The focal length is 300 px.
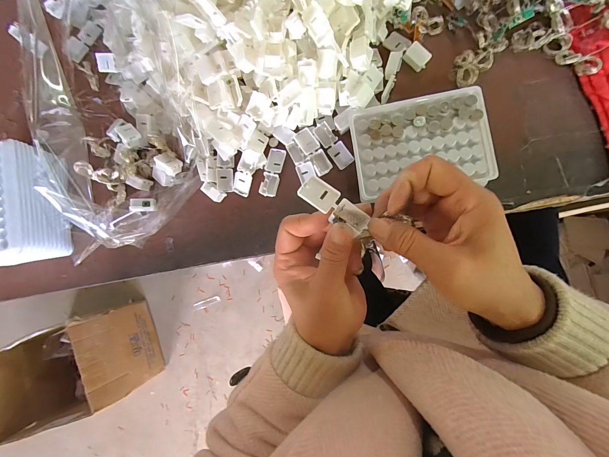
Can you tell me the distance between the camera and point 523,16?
311 mm

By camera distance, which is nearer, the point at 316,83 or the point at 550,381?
the point at 550,381

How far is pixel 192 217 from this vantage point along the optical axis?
0.365 metres

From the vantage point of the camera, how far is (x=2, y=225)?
0.323 meters

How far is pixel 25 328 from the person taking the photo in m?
1.371

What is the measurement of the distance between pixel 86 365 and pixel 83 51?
828mm

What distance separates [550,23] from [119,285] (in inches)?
56.67

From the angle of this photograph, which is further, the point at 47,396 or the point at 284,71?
the point at 47,396

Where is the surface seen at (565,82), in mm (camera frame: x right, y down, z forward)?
(274, -153, 314)

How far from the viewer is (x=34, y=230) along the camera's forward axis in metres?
0.339

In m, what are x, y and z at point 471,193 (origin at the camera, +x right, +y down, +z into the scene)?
(0.104, -0.022, 0.186)

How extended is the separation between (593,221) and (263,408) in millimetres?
1033

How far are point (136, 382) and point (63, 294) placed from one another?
818mm

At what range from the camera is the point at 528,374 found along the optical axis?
20.2 centimetres

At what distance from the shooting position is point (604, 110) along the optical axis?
302 millimetres

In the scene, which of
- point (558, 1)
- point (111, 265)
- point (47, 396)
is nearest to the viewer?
point (558, 1)

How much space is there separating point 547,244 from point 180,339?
1.131 meters

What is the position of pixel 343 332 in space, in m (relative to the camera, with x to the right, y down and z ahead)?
(0.031, 0.083, 0.238)

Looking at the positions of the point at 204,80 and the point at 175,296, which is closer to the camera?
the point at 204,80

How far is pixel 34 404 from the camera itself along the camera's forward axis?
100.3 centimetres

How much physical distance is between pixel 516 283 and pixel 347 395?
147 millimetres

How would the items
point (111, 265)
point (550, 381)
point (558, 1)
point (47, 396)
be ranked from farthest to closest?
point (47, 396), point (111, 265), point (558, 1), point (550, 381)

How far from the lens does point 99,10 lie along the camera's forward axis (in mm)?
397
